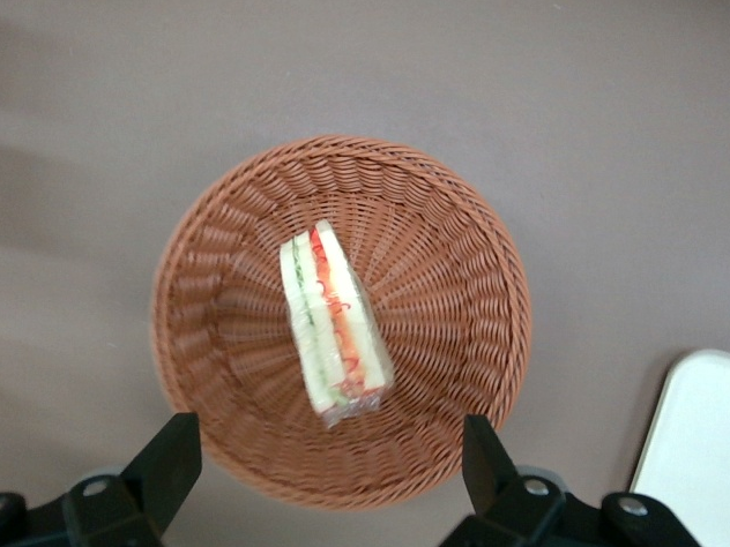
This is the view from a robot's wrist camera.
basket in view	YES
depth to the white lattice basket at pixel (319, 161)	white lattice basket not found
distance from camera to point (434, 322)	0.384 m
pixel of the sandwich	(332, 323)
